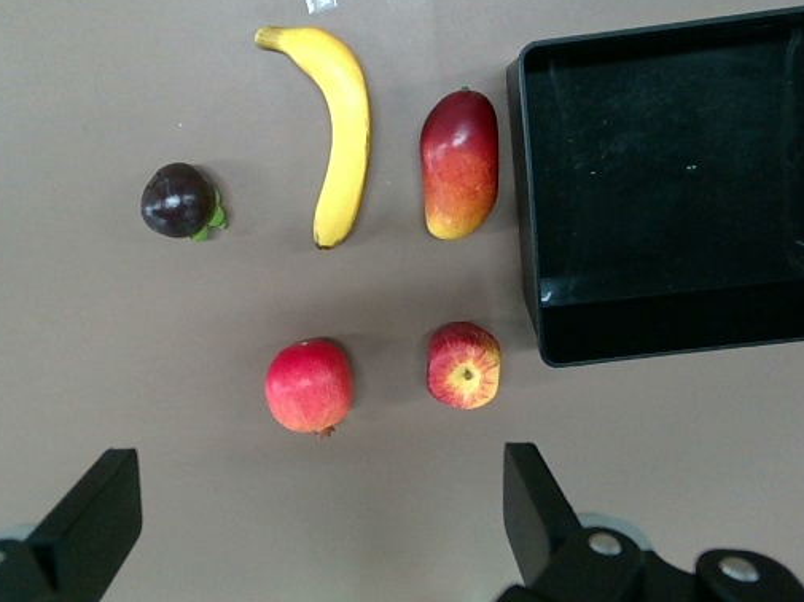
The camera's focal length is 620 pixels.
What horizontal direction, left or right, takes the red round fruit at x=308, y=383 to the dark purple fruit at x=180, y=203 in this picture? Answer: Left.
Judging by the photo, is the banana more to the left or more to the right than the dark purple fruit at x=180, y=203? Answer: Right.
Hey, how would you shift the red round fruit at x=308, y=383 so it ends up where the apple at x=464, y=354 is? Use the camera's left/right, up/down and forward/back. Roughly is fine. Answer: Right: 130 millimeters, up: 25 millimeters and back: 7 millimeters.
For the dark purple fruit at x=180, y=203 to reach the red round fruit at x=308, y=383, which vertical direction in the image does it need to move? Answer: Down.
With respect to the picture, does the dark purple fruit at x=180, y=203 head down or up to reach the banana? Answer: Up.
